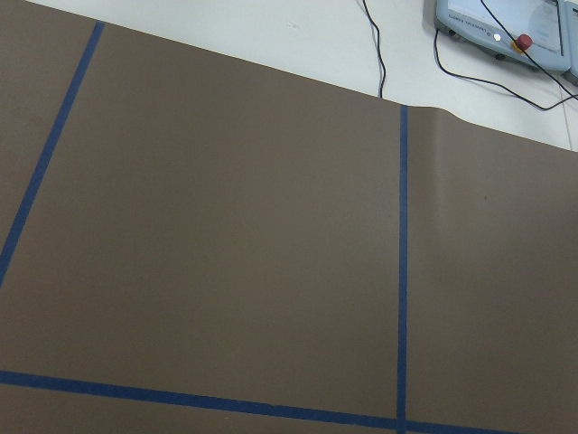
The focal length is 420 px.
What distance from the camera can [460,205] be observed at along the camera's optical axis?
53.9cm

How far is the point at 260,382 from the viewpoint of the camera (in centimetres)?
40.2

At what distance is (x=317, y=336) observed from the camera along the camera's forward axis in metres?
0.432

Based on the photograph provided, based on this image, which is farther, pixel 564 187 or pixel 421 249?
pixel 564 187

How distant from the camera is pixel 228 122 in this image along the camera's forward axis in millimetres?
496

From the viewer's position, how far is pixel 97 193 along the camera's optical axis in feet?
1.402

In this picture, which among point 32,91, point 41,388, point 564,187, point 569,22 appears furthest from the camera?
point 569,22

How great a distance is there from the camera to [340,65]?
0.717m

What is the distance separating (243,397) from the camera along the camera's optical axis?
393 mm

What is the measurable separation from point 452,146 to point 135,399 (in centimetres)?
48.4

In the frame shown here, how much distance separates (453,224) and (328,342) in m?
0.225

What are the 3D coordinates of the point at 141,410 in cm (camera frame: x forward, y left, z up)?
(36.8, 13.0, -16.8)

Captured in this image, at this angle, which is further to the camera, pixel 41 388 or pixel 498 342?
pixel 498 342

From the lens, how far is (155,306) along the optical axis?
0.403 m

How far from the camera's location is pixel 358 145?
1.748 feet

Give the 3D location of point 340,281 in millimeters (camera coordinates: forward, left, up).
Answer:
(460, -56, -68)

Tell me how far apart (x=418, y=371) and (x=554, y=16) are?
2.775 feet

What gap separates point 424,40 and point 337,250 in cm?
53.5

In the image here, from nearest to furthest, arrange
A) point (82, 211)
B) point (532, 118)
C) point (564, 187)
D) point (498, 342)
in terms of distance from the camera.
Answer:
1. point (82, 211)
2. point (498, 342)
3. point (564, 187)
4. point (532, 118)

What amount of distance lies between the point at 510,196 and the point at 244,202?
0.363 m

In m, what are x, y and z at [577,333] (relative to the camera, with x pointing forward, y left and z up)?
(0.514, -0.355, -0.140)

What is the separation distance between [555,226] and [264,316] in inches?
16.60

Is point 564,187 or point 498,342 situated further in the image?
point 564,187
